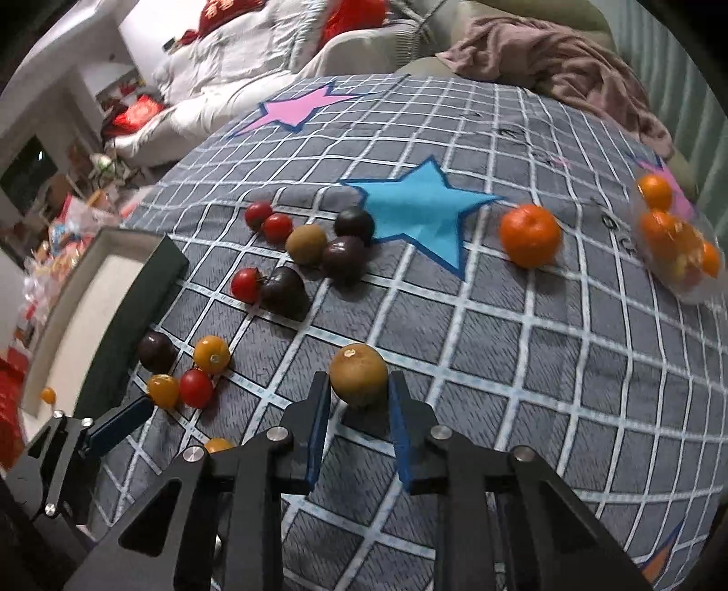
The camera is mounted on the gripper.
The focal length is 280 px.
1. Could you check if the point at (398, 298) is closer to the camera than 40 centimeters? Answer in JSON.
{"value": true}
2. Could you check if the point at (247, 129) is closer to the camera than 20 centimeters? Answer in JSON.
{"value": false}
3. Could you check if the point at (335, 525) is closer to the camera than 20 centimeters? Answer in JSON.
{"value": true}
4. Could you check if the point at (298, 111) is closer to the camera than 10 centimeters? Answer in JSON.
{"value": false}
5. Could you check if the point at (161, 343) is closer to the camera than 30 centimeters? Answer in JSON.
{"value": true}
